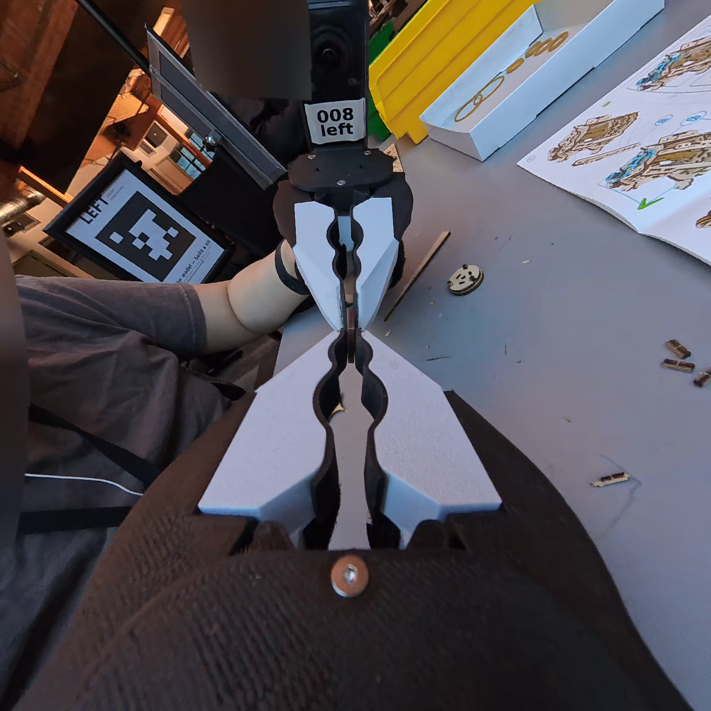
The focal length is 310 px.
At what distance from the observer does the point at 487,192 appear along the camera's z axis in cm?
28.8

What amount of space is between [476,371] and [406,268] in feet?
0.51

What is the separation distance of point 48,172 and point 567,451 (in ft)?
22.90

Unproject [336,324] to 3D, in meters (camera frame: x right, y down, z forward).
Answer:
(-0.010, -0.016, 0.160)

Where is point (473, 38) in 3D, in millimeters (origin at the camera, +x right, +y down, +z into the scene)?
(151, -404, 402)

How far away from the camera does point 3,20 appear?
3.49 metres

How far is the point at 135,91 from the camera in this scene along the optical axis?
4904mm

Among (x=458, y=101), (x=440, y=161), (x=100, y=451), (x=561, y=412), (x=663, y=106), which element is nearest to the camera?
(x=561, y=412)

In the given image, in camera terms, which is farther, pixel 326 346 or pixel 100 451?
pixel 100 451

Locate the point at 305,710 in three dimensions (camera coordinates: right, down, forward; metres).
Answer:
(-0.006, 0.043, 0.038)

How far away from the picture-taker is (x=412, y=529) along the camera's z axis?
0.07 metres

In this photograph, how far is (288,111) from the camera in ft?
2.49

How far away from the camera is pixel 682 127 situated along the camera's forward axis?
183 millimetres

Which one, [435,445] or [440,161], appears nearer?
[435,445]

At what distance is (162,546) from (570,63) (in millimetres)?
430

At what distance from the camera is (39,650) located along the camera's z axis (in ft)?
0.68

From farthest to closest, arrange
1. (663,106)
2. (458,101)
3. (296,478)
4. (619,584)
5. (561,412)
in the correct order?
(458,101) → (663,106) → (561,412) → (619,584) → (296,478)

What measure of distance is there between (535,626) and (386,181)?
0.23m

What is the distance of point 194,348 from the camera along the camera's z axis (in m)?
0.43

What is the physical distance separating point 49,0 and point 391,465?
243.10 inches

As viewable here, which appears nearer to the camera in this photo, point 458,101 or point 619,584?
point 619,584

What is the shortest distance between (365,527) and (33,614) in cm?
23.2

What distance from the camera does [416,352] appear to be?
0.773 ft
